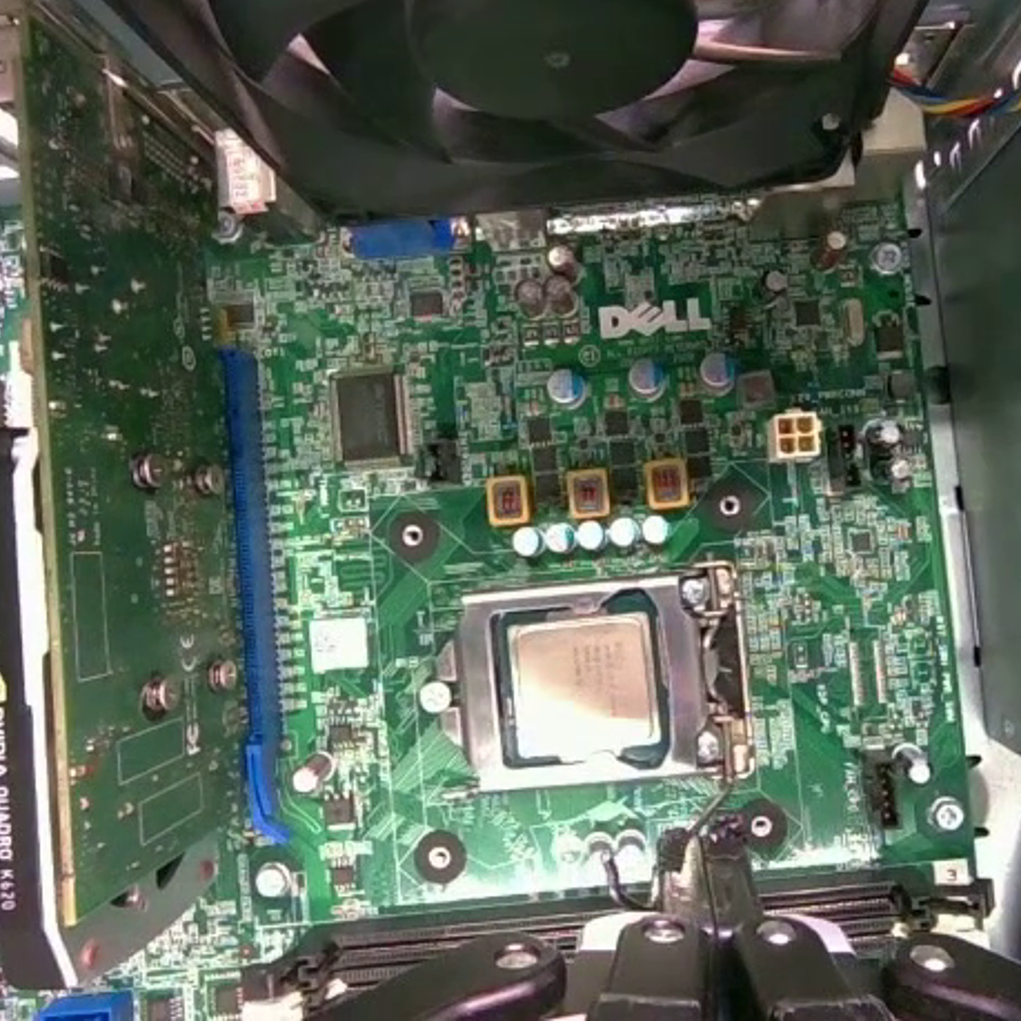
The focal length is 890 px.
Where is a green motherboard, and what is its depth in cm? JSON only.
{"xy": [519, 443], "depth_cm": 21.1}
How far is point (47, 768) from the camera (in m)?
0.137
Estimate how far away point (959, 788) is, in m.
0.207
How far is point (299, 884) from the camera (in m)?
0.205
